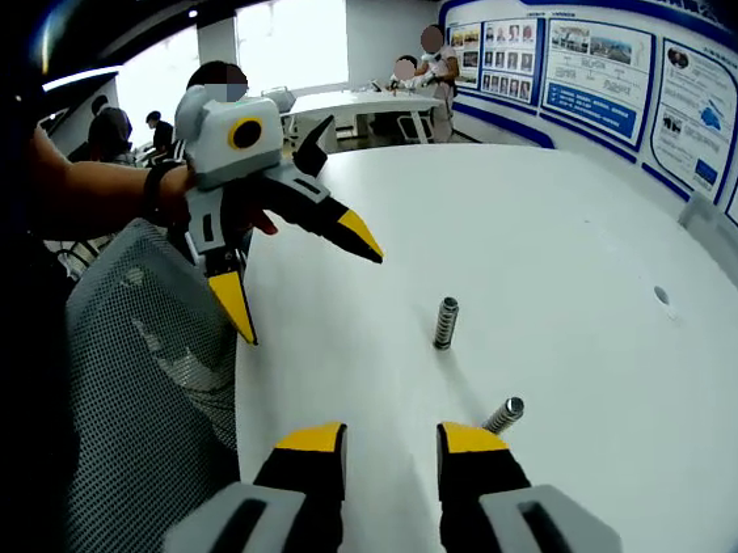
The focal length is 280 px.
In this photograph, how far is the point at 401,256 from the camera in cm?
34.8

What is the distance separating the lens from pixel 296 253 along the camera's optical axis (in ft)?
1.211

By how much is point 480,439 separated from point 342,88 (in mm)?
4678

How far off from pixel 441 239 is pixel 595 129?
2363mm

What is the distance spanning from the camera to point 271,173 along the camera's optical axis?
206 millimetres

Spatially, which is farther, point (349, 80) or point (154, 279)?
point (349, 80)

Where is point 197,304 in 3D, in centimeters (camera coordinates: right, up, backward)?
(-18.9, -2.7, -26.1)

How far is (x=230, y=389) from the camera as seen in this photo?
0.827ft

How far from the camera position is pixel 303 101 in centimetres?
248.6

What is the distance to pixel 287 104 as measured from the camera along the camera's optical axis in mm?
2987

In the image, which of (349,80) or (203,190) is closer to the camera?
(203,190)

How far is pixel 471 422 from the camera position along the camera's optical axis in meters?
0.186

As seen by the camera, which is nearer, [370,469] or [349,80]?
[370,469]

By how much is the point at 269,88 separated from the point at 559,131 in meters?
3.943

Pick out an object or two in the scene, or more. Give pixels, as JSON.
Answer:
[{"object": "mesh chair", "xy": [152, 363]}]

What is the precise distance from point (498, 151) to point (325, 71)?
4014 millimetres

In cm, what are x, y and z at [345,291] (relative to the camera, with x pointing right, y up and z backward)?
(-2.6, -1.7, -30.7)

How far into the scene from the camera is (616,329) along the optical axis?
0.227 m
